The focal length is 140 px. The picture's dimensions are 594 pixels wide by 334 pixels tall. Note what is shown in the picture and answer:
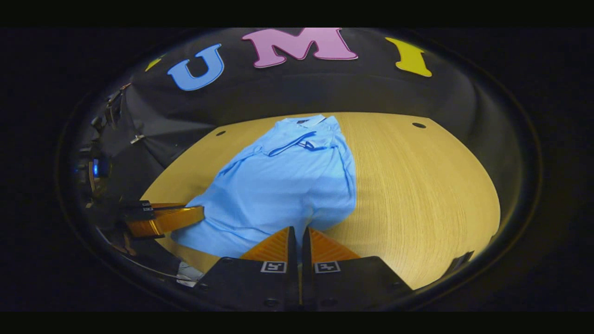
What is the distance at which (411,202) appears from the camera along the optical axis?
18.9 centimetres

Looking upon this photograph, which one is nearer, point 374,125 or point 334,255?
point 334,255

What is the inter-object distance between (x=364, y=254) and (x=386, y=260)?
0.136 ft

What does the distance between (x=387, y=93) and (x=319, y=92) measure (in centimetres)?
30.4

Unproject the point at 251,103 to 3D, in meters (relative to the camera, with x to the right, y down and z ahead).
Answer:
(-0.220, -0.408, 0.556)

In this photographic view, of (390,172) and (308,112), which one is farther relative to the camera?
(308,112)

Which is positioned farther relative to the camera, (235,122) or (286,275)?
(235,122)

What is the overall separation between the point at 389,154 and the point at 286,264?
14.34 inches

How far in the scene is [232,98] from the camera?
1.700 ft

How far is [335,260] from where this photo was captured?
0.259 ft

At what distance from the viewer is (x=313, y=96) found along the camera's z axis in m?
0.496

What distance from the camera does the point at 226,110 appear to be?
0.589m

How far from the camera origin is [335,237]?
0.591ft

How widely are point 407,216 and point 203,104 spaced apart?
886mm

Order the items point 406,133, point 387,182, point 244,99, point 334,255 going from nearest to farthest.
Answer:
point 334,255 < point 387,182 < point 406,133 < point 244,99

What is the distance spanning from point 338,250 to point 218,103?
784 mm

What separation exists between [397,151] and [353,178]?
0.631ft

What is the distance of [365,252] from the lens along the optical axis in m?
0.152

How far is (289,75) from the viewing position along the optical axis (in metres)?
0.392

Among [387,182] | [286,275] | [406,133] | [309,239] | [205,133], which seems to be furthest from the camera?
[205,133]

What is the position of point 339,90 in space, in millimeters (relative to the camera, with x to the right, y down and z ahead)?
(172, -407, 437)

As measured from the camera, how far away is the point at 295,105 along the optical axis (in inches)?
21.90

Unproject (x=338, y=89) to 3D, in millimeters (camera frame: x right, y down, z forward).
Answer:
(166, -410, 434)
